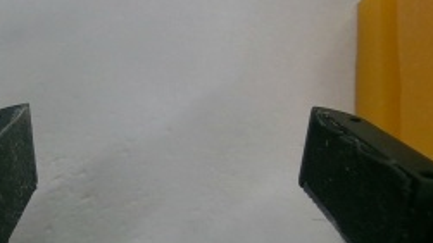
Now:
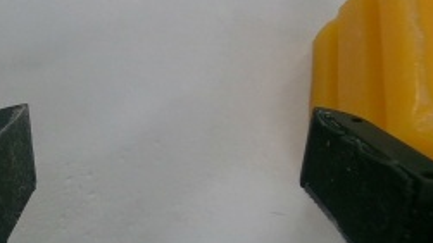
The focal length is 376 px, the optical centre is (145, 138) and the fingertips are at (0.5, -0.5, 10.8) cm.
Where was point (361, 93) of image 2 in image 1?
out of view
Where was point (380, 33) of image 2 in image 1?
out of view
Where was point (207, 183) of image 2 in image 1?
[232, 182]
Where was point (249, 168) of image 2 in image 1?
[283, 162]
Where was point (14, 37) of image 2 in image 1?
out of view
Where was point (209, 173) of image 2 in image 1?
[234, 169]
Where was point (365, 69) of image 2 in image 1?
out of view
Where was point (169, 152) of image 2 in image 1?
[185, 144]
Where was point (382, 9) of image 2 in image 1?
out of view
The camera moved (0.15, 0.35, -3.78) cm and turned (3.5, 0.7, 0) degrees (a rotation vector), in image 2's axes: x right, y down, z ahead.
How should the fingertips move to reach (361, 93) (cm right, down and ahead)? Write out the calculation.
Same point in image 1: out of view, so can't triangulate
Depth by eye ≈ 16.5 cm
Right of the camera = (x - centre x) × depth / focal length = (361 - 145) × 16.5 / 376 = 9.5 cm
Down from the camera = (y - centre y) × depth / focal length = (93 - 138) × 16.5 / 376 = -2.0 cm
From the fingertips = (right, down, depth) - fingertips = (9.5, -2.0, 16.5) - (0.5, -0.5, 10.8) = (9.0, -1.5, 5.7) cm
Would the fingertips close on that exact spot? no
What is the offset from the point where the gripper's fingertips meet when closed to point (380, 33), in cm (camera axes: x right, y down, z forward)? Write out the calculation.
Same point in image 1: out of view, so can't triangulate
Depth by eye ≈ 16.8 cm
Right of the camera = (x - centre x) × depth / focal length = (380 - 145) × 16.8 / 376 = 10.5 cm
Down from the camera = (y - centre y) × depth / focal length = (33 - 138) × 16.8 / 376 = -4.7 cm
From the fingertips = (right, down, depth) - fingertips = (10.5, -4.7, 16.8) - (0.5, -0.5, 10.8) = (10.0, -4.2, 6.0) cm
Would the fingertips close on that exact spot? no
